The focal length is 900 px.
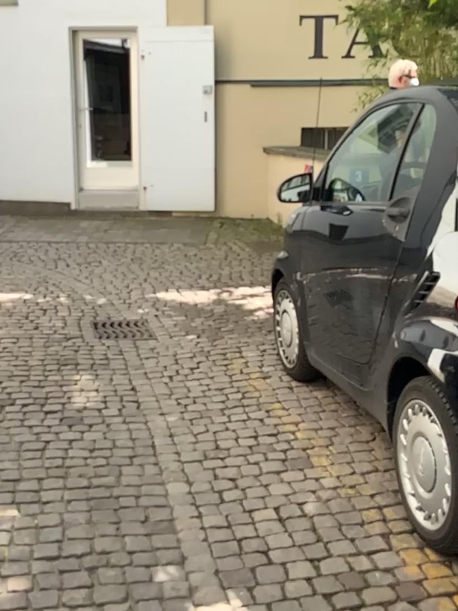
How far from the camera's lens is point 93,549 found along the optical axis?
3.02m

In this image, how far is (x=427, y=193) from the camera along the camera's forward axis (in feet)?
10.3

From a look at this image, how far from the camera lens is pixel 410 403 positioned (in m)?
3.16

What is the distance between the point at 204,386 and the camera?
4.67m

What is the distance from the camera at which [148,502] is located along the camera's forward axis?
11.1ft

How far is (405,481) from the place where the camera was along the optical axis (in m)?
3.14

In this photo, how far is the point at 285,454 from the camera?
12.6 ft

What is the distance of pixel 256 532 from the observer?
316cm

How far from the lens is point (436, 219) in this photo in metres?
3.09
